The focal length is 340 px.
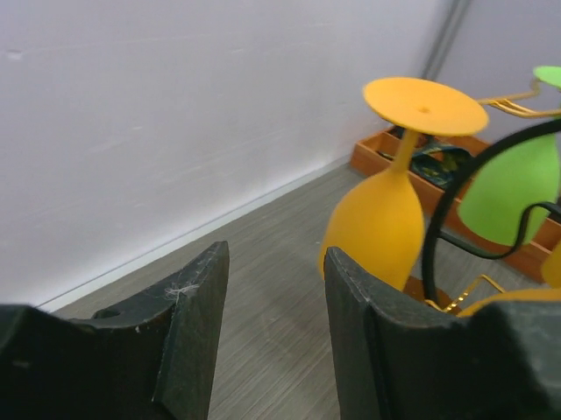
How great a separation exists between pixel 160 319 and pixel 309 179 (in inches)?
20.51

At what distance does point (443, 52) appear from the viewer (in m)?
0.68

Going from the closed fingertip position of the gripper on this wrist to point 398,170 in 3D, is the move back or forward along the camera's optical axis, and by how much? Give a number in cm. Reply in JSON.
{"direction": "forward", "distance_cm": 9.3}

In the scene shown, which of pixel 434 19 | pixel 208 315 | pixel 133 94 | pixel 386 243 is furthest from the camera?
pixel 434 19

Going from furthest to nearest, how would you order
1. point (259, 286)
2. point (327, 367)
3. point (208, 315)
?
point (259, 286) → point (327, 367) → point (208, 315)

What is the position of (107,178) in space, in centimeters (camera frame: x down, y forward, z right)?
(-3.3, 33.2, -16.8)

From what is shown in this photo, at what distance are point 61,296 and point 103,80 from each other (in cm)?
22.4

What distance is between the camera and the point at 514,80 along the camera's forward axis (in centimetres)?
62.8

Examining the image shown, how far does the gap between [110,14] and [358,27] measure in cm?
34.6

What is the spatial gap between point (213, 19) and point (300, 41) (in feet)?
0.44

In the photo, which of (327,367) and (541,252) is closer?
(327,367)

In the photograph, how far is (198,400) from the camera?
0.10 m

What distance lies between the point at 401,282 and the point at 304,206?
25.7 centimetres

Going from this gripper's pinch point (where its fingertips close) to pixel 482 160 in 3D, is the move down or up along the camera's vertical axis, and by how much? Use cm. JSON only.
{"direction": "up", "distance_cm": 5.9}

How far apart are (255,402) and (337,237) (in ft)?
0.55

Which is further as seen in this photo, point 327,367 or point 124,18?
point 327,367

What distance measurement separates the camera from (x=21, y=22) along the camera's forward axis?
0.738 feet

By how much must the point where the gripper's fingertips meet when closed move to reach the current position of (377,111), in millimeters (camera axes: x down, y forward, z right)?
(-74, 47, 58)

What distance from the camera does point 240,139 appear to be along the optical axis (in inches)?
17.30

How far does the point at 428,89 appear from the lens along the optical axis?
230 millimetres

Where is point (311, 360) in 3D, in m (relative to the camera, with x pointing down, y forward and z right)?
(0.149, 0.341, 0.031)

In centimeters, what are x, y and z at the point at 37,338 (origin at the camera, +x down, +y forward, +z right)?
(1.4, 3.8, -2.7)

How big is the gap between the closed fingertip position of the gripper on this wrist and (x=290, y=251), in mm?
300

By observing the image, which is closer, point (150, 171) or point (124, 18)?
point (124, 18)

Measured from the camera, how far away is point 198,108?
36.6 centimetres

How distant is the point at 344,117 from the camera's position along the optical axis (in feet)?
1.96

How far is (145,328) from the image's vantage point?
0.06 m
